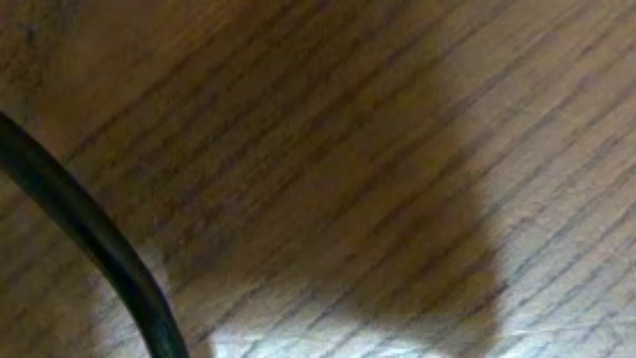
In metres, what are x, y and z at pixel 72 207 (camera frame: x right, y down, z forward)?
(-0.033, 0.004, 0.098)

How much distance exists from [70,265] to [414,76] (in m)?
0.05

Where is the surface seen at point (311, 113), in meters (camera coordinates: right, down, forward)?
(-0.001, -0.008, 0.099)

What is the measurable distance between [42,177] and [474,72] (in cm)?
5.8

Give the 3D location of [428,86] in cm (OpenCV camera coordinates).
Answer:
(1.4, -1.2, 9.9)

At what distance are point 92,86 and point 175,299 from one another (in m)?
0.03

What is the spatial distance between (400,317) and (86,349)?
4.5 cm

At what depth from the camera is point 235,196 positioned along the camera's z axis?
101 mm

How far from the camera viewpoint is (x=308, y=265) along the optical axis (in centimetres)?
10.4

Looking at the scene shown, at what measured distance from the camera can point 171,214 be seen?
0.331 ft

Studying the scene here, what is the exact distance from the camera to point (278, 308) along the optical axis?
0.10 m

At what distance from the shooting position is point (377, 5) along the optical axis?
0.317 feet

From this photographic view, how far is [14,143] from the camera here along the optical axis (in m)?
0.10

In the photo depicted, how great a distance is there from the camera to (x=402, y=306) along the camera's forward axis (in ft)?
0.35

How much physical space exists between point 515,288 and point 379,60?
0.125ft

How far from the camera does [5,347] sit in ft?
0.34

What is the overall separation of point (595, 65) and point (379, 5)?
3.0 centimetres

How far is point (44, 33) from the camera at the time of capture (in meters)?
0.09
